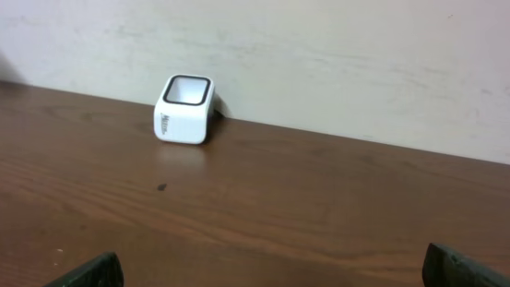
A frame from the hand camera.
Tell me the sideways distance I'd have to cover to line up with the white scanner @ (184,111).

Left by 132 millimeters

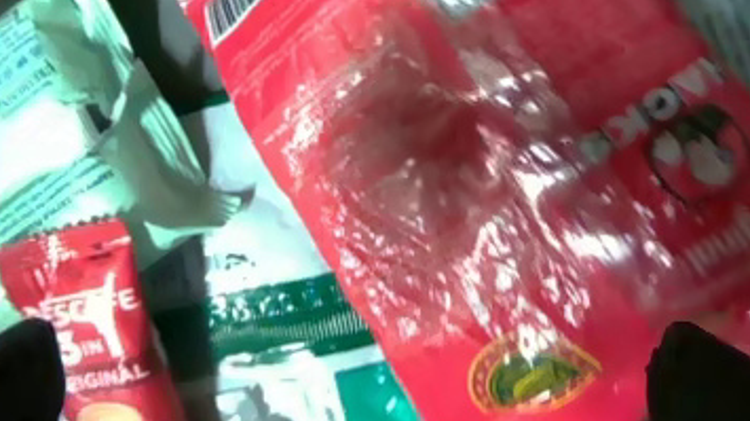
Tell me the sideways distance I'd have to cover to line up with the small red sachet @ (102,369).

Left by 57 millimeters

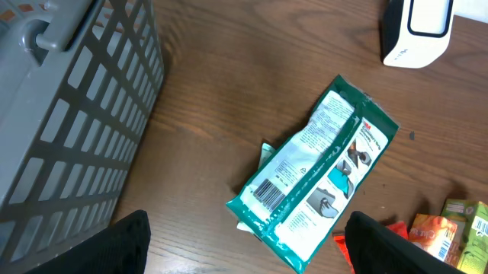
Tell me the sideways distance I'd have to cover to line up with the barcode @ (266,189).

Right by 28 millimeters

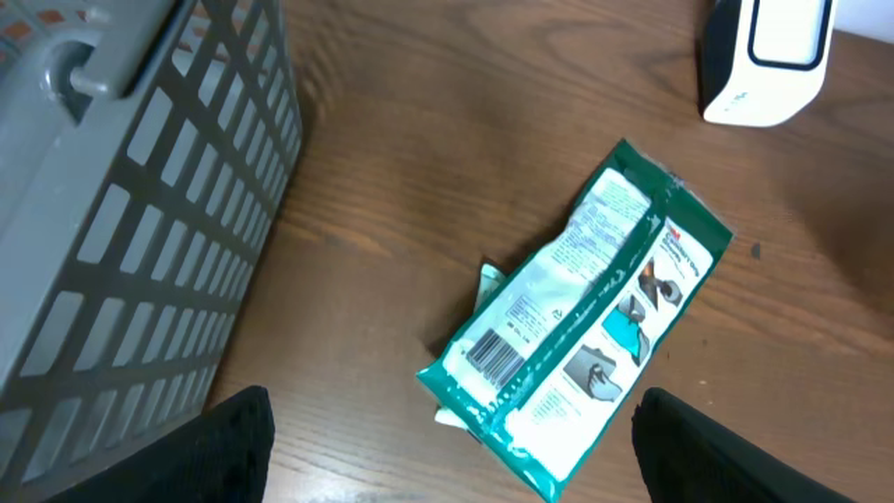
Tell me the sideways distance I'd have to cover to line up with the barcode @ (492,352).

Right by 32 millimeters

